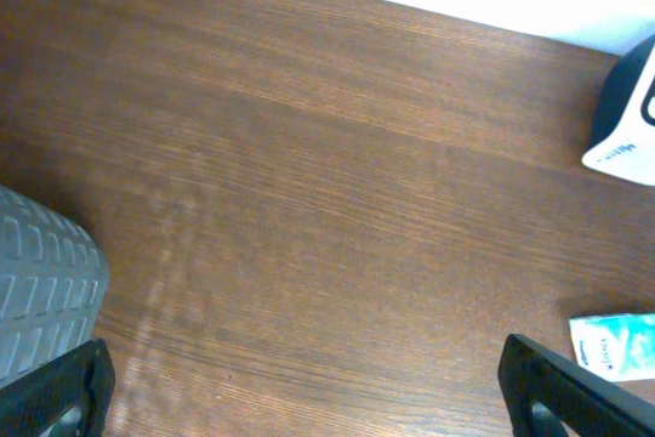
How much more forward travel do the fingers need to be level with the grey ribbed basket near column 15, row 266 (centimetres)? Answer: Around 11.8 centimetres
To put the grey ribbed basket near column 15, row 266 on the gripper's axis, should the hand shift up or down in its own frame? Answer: Down
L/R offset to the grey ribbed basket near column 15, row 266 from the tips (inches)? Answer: Left by 6.6 inches
